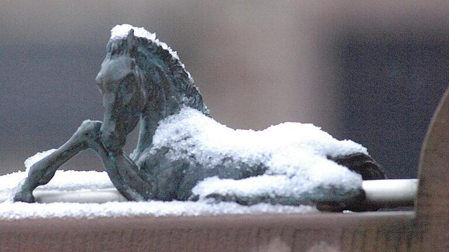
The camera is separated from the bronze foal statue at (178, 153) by 660 mm.
